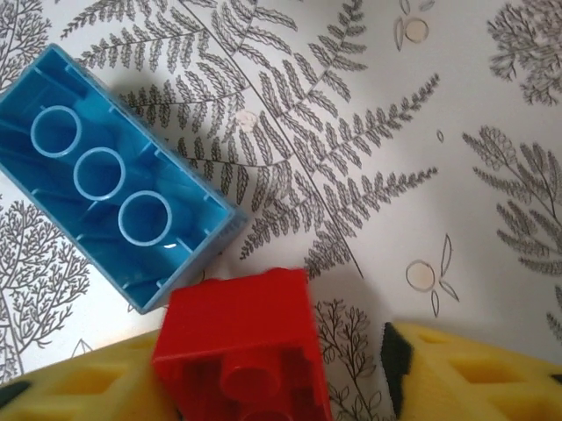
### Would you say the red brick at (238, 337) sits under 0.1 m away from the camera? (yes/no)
yes

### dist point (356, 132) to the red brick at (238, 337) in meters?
0.066 m

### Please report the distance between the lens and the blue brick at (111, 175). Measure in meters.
0.088 m

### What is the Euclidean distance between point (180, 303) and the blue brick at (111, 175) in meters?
0.039 m

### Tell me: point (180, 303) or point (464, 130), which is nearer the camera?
point (180, 303)

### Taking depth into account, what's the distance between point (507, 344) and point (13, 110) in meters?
0.145 m

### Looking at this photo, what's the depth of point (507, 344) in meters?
0.093 m

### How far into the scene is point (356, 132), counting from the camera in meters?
0.101 m

